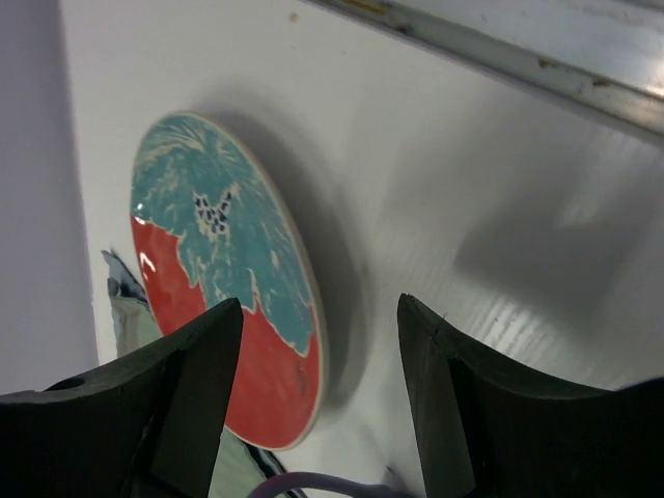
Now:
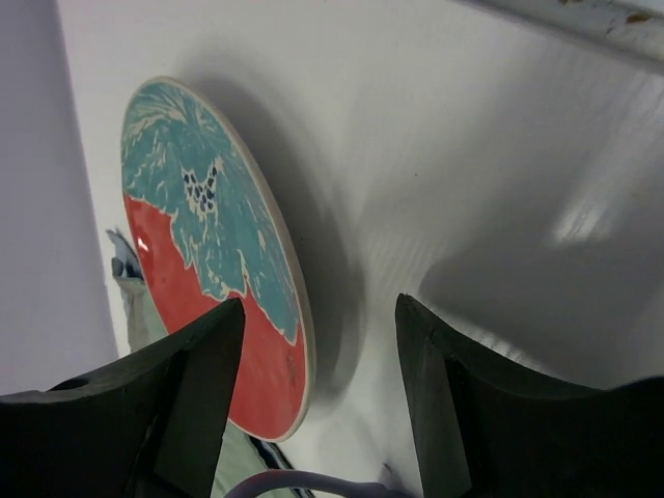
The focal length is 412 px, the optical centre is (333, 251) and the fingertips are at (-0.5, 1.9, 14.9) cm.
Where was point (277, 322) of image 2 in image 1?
[287, 335]
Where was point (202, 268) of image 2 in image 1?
[209, 286]
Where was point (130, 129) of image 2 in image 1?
[143, 155]
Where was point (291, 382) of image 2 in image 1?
[300, 393]
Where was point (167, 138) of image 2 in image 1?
[181, 165]
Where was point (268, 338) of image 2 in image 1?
[276, 351]
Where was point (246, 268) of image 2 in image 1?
[256, 285]
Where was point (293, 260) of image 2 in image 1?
[311, 277]
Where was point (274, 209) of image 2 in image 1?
[293, 231]
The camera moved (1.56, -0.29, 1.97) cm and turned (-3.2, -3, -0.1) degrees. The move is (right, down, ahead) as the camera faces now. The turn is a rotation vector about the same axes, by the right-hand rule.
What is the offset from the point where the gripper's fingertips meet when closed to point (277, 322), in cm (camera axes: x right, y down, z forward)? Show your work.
Match in image 1: (287, 335)
Lens distortion: small
Corrected for the turn = (287, 335) rotated by (3.2, 3, 0.1) degrees = (309, 311)
Disparity in x = 309 - 277 = 32 px
Pixels from centre = 309 - 333 = -24 px
Depth = (focal length × move right - pixels from centre × move ahead) / disparity = (412 × 1.56 - (-24) × 1.97) / 32 = (642.72 - (-47.28)) / 32 = 690 / 32 = 21.6 cm
Right of the camera = (x - centre x) × depth / focal length = (277 - 333) × 21.6 / 412 = -2.9 cm
Down from the camera = (y - centre y) × depth / focal length = (322 - 251) × 21.6 / 412 = 3.7 cm
From the fingertips = (right, down, depth) - fingertips = (-2.9, 3.7, 21.6) - (-0.5, 1.9, 14.9) = (-2.4, 1.8, 6.7) cm
Between the fingers? no
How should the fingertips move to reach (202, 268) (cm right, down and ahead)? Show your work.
Match in image 1: (209, 286)
Lens distortion: small
Corrected for the turn = (209, 286) rotated by (3.2, 3, 0.1) degrees = (232, 262)
Disparity in x = 232 - 202 = 30 px
Pixels from centre = 232 - 333 = -101 px
Depth = (focal length × move right - pixels from centre × move ahead) / disparity = (412 × 1.56 - (-101) × 1.97) / 30 = (642.72 - (-198.97)) / 30 = 841.69 / 30 = 28.1 cm
Right of the camera = (x - centre x) × depth / focal length = (202 - 333) × 28.1 / 412 = -8.9 cm
Down from the camera = (y - centre y) × depth / focal length = (268 - 251) × 28.1 / 412 = 1.2 cm
From the fingertips = (right, down, depth) - fingertips = (-8.9, 1.2, 28.1) - (-0.5, 1.9, 14.9) = (-8.4, -0.7, 13.2) cm
Between the fingers? no
